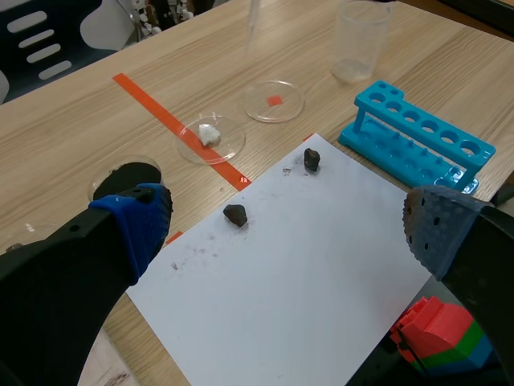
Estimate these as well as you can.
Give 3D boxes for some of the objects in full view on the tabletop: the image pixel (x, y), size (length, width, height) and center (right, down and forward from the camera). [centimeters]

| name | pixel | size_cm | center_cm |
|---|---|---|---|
| blue test tube rack | [415, 146] | [16.2, 8.0, 7.2] | [18.8, -6.2, 36.9] |

